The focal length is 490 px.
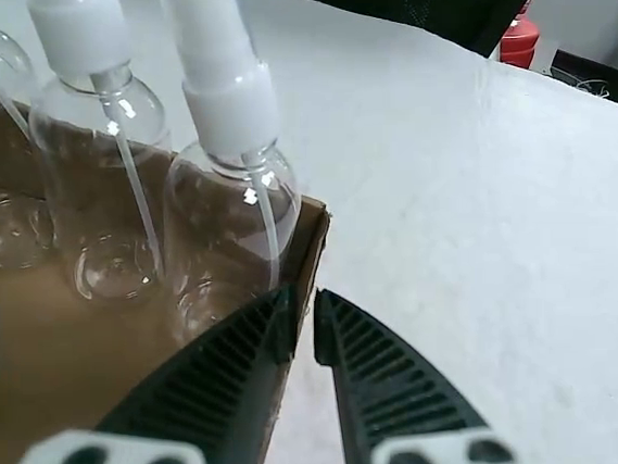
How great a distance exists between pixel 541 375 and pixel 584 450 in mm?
36

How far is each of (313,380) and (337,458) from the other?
0.032m

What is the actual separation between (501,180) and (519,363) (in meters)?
0.141

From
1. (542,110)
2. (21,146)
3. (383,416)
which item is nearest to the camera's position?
(383,416)

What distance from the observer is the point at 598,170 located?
1.205ft

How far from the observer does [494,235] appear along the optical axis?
0.973ft

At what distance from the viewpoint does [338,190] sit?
29.4cm

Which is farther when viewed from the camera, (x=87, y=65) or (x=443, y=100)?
(x=443, y=100)

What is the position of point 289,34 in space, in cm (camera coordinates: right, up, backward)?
(-1.6, 16.1, -40.1)

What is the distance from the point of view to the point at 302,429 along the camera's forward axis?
0.198m

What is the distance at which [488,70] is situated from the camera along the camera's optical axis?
0.435 metres

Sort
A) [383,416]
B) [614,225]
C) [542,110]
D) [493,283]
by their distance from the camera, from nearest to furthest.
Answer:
[383,416] < [493,283] < [614,225] < [542,110]

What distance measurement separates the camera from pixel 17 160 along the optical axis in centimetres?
21.9

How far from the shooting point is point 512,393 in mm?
227

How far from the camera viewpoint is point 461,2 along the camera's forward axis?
1.575 feet

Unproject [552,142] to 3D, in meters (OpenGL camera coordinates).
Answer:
(0.191, 0.070, -0.379)

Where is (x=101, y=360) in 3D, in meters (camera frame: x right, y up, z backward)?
(-0.084, -0.052, -0.202)

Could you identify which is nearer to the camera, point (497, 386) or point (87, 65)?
point (87, 65)

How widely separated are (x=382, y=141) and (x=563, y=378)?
182 mm

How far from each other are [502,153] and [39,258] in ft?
0.987

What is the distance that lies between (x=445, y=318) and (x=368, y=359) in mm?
154

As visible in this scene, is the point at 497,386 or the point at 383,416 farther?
the point at 497,386

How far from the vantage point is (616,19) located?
1.631 m
